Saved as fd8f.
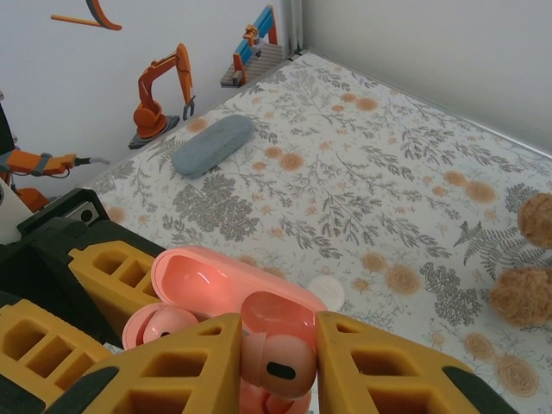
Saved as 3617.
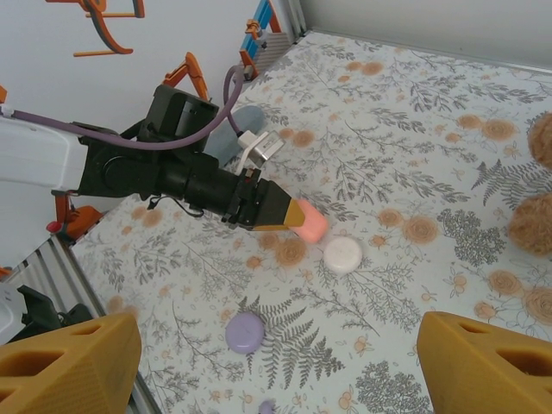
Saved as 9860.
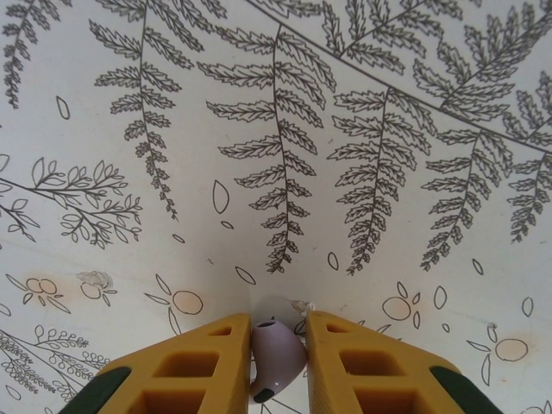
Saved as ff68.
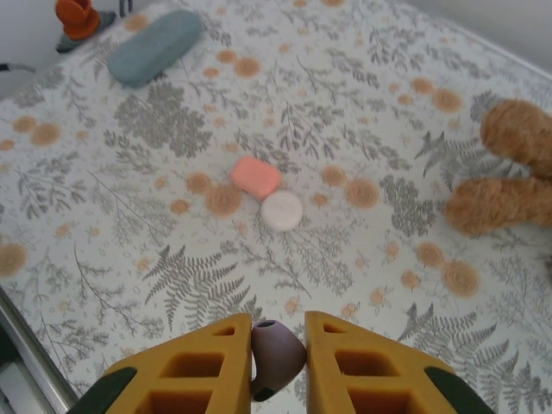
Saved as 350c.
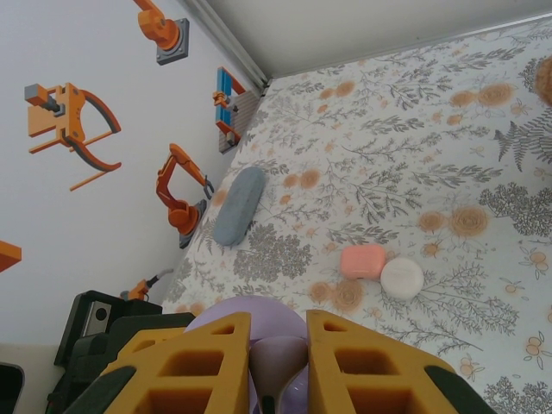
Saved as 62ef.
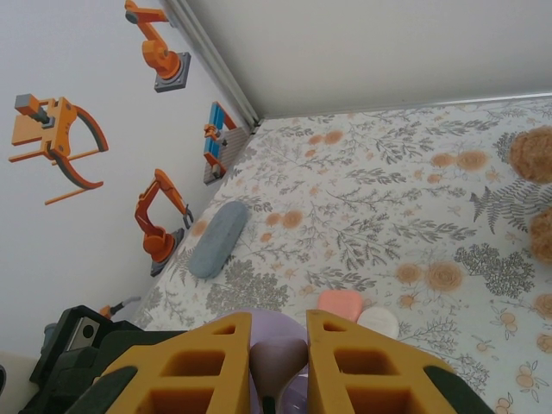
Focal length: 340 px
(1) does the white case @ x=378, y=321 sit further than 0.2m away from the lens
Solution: Yep
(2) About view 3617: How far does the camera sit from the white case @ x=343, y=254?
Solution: 0.427m
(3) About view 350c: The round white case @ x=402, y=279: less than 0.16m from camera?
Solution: Nope
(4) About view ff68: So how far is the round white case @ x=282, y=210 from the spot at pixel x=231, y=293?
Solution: 0.112m
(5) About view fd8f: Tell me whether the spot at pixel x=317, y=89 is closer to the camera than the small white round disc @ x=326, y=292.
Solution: Nope
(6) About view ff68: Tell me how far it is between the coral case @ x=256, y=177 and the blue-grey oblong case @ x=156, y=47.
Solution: 0.258m
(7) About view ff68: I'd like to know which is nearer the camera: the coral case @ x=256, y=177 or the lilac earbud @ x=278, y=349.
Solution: The lilac earbud
